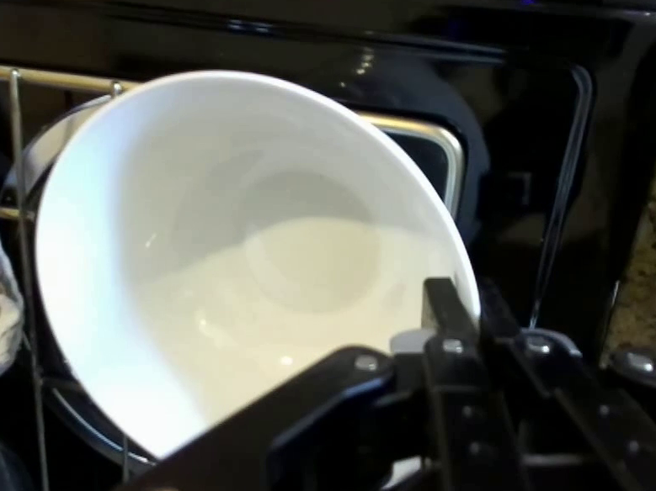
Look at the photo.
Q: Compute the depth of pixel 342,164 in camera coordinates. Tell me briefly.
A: Around 0.181 metres.
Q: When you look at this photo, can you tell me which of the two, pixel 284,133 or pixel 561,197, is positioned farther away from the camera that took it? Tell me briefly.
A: Pixel 561,197 is further.
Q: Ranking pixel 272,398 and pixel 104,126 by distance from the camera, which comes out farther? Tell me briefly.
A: Pixel 104,126 lies farther out.
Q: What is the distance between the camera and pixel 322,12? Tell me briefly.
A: 0.213 metres from the camera.
